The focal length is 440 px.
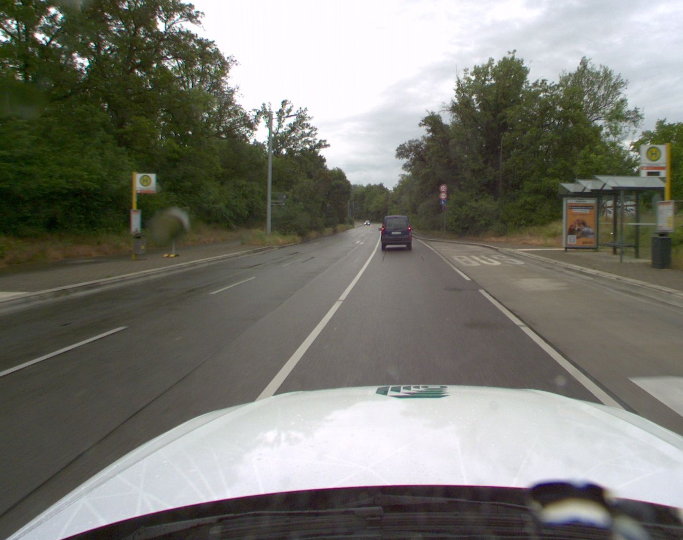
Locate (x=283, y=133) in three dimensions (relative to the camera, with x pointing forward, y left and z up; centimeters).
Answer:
(7126, 904, 2206)

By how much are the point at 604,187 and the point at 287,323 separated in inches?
480

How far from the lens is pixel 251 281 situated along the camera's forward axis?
11857 mm

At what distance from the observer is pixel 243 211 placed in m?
41.4

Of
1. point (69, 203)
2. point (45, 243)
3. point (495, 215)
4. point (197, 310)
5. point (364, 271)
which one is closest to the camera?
point (197, 310)

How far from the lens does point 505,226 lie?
2874 centimetres

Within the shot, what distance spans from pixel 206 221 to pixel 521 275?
30695 millimetres

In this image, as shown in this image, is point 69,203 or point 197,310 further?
point 69,203

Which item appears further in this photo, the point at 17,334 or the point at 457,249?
the point at 457,249

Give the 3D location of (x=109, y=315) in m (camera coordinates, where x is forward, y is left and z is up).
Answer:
(8.20, 3.83, -0.70)

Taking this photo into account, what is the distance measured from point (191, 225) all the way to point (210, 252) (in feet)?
43.7

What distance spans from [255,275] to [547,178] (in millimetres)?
21412

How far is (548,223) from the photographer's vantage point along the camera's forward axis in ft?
87.0

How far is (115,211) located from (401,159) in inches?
973

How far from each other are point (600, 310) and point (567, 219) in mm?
11322

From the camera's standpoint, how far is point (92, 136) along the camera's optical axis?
25.5m

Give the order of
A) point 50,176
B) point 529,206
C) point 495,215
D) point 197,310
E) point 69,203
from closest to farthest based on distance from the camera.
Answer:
1. point 197,310
2. point 50,176
3. point 69,203
4. point 529,206
5. point 495,215

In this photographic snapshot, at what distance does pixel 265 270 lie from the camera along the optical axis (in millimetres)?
14597

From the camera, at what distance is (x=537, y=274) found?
446 inches

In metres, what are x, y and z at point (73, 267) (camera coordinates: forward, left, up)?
(15.41, 8.32, 0.20)

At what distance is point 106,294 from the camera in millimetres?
10735

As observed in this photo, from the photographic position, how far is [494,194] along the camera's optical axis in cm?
3538

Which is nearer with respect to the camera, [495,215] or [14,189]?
[14,189]
